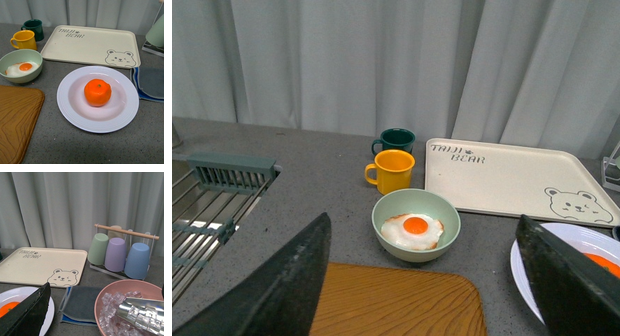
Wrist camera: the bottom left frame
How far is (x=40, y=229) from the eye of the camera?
703 millimetres

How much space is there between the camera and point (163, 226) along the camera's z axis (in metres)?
0.632

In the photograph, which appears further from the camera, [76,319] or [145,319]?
[76,319]

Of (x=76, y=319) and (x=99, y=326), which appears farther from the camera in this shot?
(x=76, y=319)

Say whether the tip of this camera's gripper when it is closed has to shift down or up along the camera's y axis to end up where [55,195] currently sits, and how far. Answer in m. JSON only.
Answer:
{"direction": "up", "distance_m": 0.265}

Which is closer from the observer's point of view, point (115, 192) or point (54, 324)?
point (54, 324)

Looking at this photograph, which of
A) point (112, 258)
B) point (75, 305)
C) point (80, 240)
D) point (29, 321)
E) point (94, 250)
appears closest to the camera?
point (29, 321)

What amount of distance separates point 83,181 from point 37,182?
20.4 cm

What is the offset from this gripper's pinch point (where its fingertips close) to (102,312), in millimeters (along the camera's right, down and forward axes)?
(33, 116, 221)

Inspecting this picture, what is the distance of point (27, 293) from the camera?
0.455 meters

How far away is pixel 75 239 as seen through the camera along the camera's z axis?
71.9 centimetres

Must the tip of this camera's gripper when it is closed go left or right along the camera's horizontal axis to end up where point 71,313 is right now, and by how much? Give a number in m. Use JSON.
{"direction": "left", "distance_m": 0.046}

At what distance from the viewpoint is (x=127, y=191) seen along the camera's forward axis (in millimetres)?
543

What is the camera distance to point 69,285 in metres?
0.510

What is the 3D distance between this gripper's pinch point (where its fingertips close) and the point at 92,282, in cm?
43.5

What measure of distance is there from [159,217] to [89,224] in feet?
1.074

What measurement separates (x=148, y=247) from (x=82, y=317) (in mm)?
285

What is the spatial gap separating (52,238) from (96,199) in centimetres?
29.7

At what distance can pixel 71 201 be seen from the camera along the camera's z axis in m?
0.619

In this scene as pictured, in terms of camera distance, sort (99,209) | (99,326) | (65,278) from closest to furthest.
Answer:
1. (99,326)
2. (65,278)
3. (99,209)

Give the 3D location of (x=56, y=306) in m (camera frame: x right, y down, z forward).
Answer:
(-0.079, 0.166, 0.433)

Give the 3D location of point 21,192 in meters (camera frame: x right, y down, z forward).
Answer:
(-0.251, -0.255, 0.587)

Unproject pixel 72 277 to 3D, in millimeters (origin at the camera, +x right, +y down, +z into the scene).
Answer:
(-38, 94, 547)

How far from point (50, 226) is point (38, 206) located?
0.107 meters

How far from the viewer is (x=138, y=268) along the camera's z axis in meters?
0.423

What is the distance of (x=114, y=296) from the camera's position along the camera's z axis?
1.147 feet

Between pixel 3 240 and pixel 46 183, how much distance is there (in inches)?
17.02
